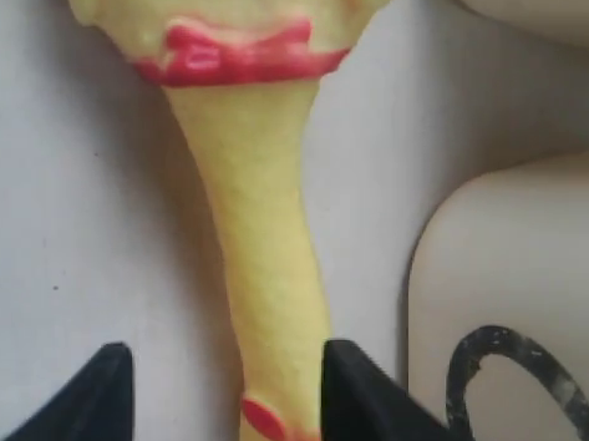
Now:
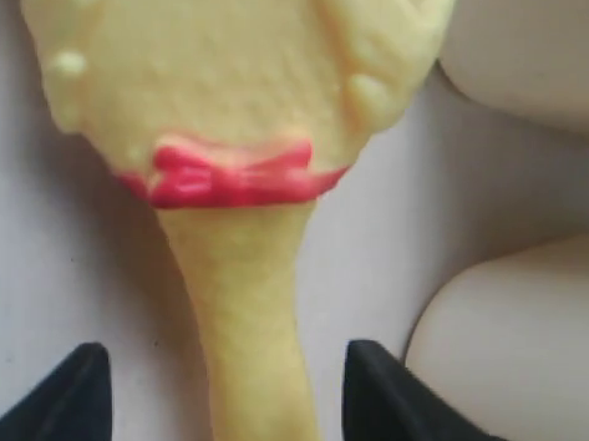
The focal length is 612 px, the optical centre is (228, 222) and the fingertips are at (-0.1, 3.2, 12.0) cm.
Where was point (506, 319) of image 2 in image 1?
[505, 222]
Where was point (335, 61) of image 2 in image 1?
out of view
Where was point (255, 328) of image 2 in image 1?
[262, 205]
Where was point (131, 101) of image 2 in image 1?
out of view
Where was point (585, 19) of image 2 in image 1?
out of view
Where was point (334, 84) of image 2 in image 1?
out of view
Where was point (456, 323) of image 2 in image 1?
[460, 233]
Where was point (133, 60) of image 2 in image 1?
out of view
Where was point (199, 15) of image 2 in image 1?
out of view
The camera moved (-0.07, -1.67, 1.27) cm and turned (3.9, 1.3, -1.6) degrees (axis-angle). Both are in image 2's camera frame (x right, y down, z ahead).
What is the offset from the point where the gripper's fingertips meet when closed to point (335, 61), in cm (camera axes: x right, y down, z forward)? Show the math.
Match in image 1: out of view, so can't triangulate
Depth ~ 10.7 cm
Right of the camera = (x - centre x) * depth / focal length = (335 - 228) * 10.7 / 612 = 1.9 cm
Down from the camera = (y - centre y) * depth / focal length = (61 - 222) * 10.7 / 612 = -2.8 cm
Offset = (right, down, depth) - fingertips = (1.9, -2.8, 10.7) - (-0.1, 3.2, 12.0) = (2.0, -6.0, -1.3) cm
Between the fingers? no
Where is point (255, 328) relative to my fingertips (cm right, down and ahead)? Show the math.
Match in image 1: (262, 205)
Lens distortion: small
Without the rotation = (262, 205) rotated by (-3.9, -1.3, 1.6) degrees = (248, 247)
Parallax in y = 247 - 328 = -81 px
Pixels from centre = 247 - 222 = 25 px
Depth = (focal length * move down - pixels from centre * move ahead) / parallax = (612 * (-1.67) - 25 * 1.27) / (-81) = (-1022.04 - 31.75) / (-81) = -1053.79 / (-81) = 13.0 cm
Right of the camera = (x - centre x) * depth / focal length = (255 - 228) * 13.0 / 612 = 0.6 cm
Down from the camera = (y - centre y) * depth / focal length = (328 - 222) * 13.0 / 612 = 2.3 cm
Offset = (right, down, depth) - fingertips = (0.6, 2.3, 13.0) - (-0.1, 3.2, 12.0) = (0.7, -0.9, 1.0) cm
Between the fingers? maybe
